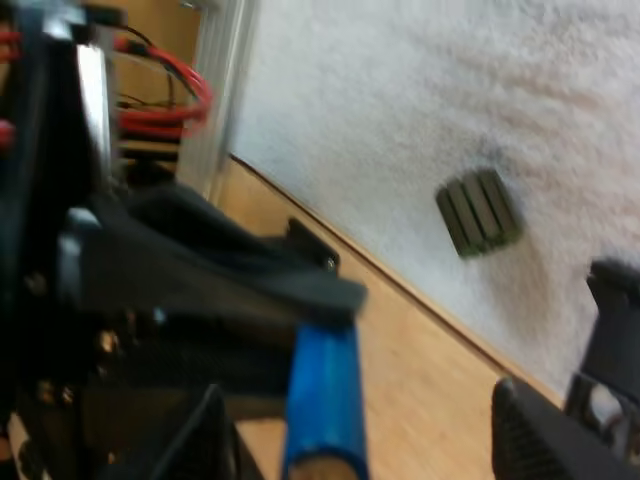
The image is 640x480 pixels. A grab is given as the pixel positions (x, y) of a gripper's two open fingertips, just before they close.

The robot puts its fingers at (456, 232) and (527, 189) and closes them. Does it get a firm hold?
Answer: Yes

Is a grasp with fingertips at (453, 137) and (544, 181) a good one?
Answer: No

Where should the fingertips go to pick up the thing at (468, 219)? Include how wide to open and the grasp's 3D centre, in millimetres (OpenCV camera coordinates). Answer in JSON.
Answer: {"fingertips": [[461, 160], [519, 269]], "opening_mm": 78, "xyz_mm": [98, -22, 368]}

